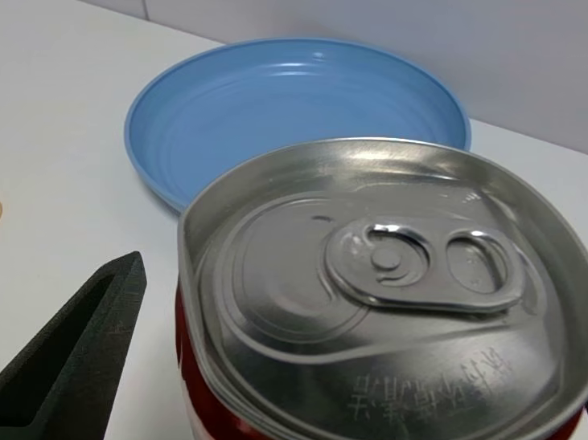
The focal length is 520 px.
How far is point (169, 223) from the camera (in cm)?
29.9
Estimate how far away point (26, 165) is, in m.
0.334
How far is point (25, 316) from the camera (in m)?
0.252
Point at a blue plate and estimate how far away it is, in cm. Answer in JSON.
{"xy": [262, 95], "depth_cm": 37.1}
